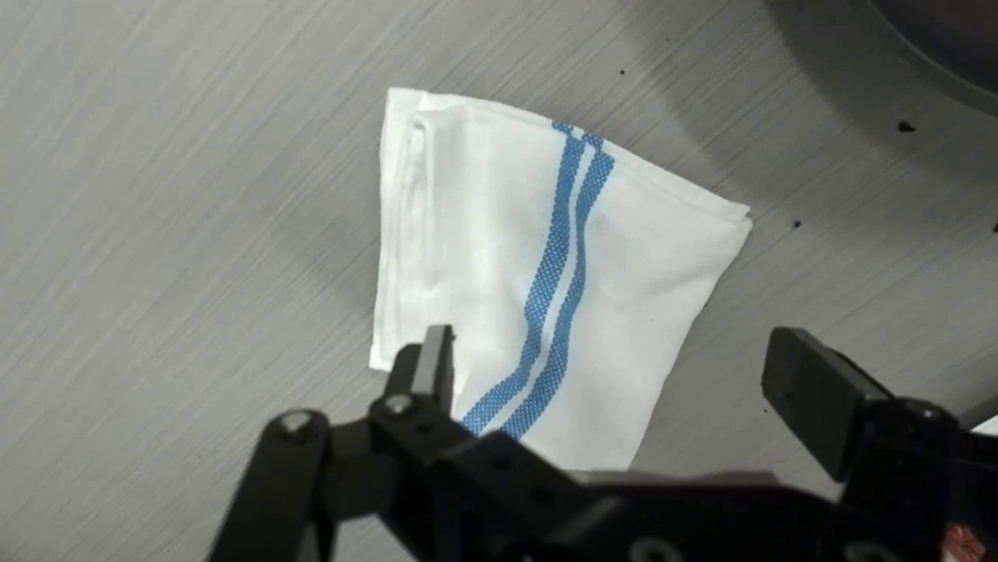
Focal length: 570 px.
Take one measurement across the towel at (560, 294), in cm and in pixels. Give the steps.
Actual size ≈ 15.5 cm
Opposite edges: (381, 211), (679, 350)
Apparent size = √((679 − 381)² + (350 − 211)²) = 329 px
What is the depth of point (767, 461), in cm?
33.3
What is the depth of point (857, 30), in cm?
23.1
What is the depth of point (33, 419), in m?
0.31
